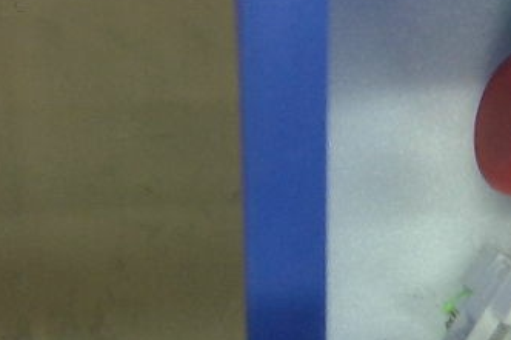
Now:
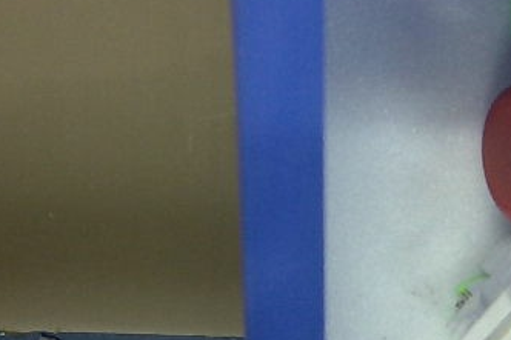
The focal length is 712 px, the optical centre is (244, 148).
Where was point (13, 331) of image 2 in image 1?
out of view
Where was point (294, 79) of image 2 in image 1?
moved
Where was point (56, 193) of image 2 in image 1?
out of view
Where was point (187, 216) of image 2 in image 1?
out of view
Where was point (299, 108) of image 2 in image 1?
moved
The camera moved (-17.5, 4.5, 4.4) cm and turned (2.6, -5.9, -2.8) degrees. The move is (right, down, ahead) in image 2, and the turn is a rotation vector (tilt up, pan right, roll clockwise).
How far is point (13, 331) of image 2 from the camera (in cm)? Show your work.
In image 1: out of view, so can't triangulate
Depth by eye: about 38.1 cm
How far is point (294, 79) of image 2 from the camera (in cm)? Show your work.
In image 1: it moved, so can't triangulate
Depth by eye: about 9.4 cm
